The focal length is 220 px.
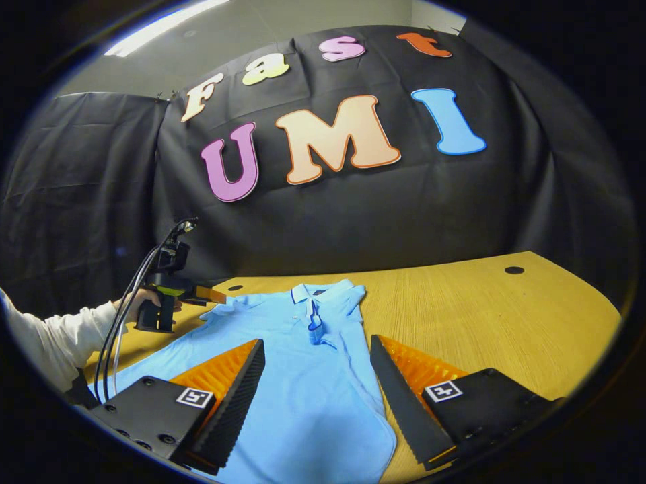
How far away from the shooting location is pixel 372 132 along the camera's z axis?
569 mm

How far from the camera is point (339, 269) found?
2.280ft

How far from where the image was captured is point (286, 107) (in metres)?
0.614

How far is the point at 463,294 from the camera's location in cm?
35.4

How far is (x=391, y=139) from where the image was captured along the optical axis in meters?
0.559

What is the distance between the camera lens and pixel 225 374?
84 mm

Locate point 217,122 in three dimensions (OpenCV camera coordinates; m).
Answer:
(-0.430, -0.570, 0.675)

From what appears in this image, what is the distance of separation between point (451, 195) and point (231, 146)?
0.776m

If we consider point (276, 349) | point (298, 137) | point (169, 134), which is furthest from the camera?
point (169, 134)

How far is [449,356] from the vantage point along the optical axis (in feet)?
0.660

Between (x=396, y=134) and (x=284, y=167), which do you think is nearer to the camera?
(x=396, y=134)

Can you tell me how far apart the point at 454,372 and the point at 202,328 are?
0.462 metres

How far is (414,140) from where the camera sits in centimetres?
53.9

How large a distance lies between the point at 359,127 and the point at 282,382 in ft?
2.385

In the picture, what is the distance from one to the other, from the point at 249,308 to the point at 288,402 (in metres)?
0.330

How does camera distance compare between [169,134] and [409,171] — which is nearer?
[409,171]

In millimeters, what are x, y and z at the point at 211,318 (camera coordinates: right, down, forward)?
(-259, 203, 423)

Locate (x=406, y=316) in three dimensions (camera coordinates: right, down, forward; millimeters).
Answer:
(146, 146, 335)

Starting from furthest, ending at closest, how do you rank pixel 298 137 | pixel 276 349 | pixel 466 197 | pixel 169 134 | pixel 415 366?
pixel 169 134
pixel 298 137
pixel 466 197
pixel 276 349
pixel 415 366

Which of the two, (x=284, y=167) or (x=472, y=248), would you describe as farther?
(x=284, y=167)

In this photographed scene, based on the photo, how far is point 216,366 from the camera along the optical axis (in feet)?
0.300

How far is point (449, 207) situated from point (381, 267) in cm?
30.1

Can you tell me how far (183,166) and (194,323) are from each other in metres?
0.771
